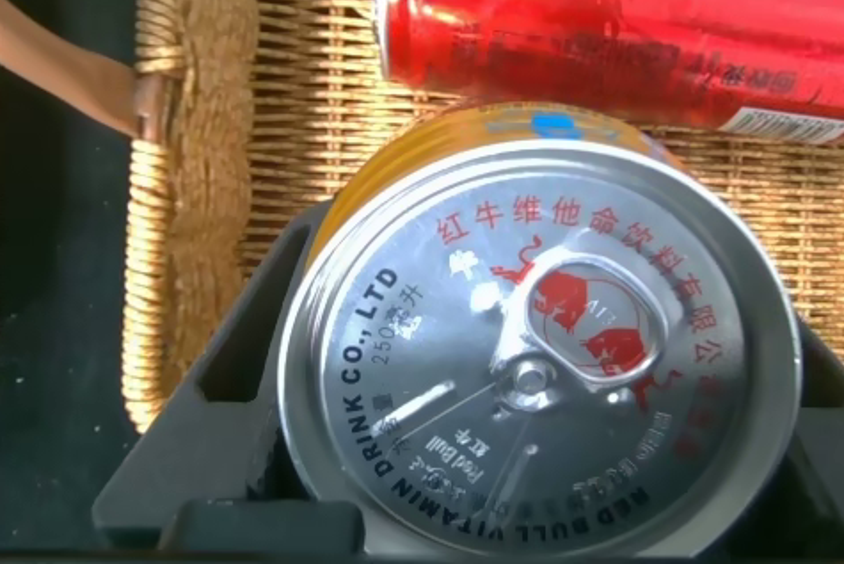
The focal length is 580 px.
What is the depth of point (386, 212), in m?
0.073
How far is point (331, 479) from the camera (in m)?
0.077
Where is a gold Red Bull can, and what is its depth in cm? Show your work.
Pixel: (541, 349)
Endpoints: (285, 330), (796, 330)
Size in the image = 796 - 285 = 511 px
Physical size ≈ 6.6 cm
Distance = focal length · physical size / size in the image = 580 · 6.6 / 511 = 7.5 cm
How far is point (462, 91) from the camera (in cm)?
17.5
